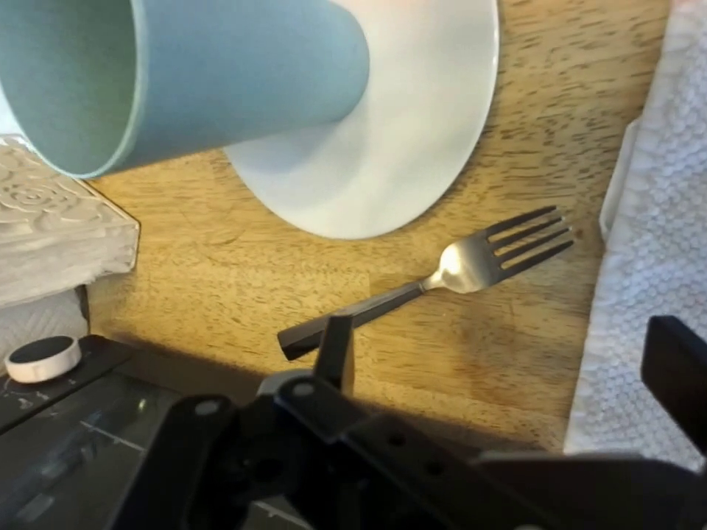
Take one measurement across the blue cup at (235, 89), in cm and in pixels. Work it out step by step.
Actual size: about 14.3 cm
Endpoints: (2, 89), (364, 89)
Apparent size = 364 - 2 = 362 px
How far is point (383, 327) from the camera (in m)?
0.30
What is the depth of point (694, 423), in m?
0.13
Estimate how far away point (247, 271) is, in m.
0.35
